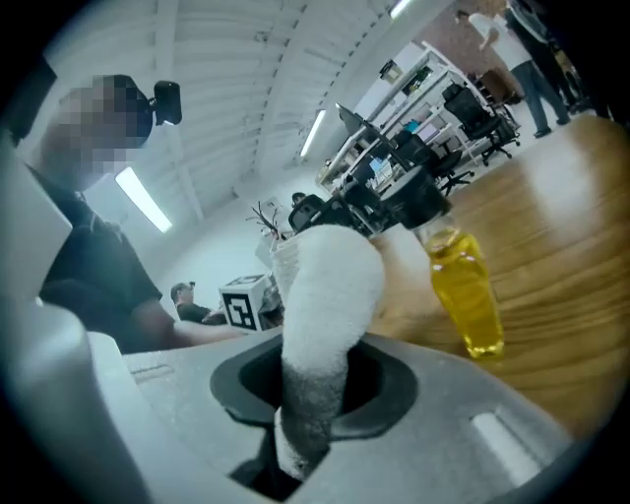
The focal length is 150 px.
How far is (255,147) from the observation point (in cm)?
234.5

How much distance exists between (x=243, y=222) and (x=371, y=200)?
2365mm

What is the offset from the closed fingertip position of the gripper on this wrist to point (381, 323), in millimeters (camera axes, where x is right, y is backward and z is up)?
(141, -173, -95)

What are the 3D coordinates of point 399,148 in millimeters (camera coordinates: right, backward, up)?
(1207, -1764, 1534)

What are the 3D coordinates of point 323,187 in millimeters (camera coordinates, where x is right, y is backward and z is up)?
(172, -3817, 1748)

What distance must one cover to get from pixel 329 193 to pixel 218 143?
9.164ft

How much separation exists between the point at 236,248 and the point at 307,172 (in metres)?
2.763

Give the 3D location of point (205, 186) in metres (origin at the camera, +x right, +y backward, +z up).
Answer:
(-1.941, -2.113, 1.147)

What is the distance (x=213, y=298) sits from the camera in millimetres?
2072

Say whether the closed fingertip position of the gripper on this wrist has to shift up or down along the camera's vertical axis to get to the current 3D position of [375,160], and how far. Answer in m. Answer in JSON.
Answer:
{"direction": "up", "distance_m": 1.684}

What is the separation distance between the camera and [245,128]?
1808 millimetres

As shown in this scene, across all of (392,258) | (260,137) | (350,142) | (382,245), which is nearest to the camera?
(392,258)

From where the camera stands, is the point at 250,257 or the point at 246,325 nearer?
the point at 246,325

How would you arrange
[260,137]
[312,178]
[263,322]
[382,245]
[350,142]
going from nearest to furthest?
[263,322] < [382,245] < [260,137] < [350,142] < [312,178]

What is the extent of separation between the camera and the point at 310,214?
961 millimetres

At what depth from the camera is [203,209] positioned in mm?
2463

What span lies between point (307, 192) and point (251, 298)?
12.141 ft

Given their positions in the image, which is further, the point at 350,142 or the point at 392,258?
the point at 350,142

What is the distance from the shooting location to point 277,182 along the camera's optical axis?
128.25 inches

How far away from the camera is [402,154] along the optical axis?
178.3 centimetres

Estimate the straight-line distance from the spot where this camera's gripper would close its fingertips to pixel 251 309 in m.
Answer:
0.097

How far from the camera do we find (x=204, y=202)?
236.6 cm

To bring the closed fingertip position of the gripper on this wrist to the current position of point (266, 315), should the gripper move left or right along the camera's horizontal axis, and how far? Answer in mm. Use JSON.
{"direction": "left", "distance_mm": 54}

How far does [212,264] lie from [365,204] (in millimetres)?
2772

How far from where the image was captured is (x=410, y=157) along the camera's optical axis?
1753 millimetres

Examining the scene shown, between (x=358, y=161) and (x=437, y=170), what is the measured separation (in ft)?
6.058

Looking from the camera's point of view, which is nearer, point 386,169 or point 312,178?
point 386,169
